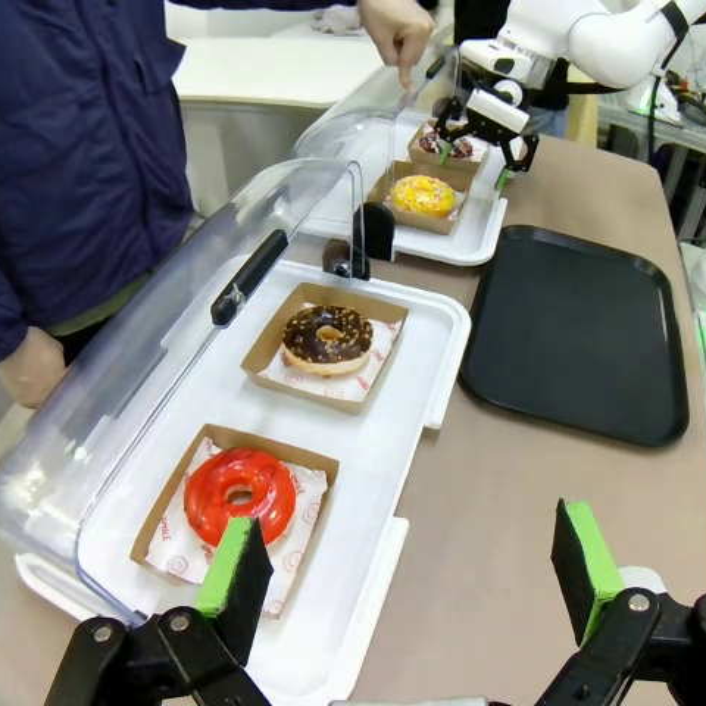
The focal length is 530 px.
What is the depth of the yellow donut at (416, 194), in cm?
77.0
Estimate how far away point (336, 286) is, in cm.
61.1
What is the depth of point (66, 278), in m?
0.548
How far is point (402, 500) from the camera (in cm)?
45.3
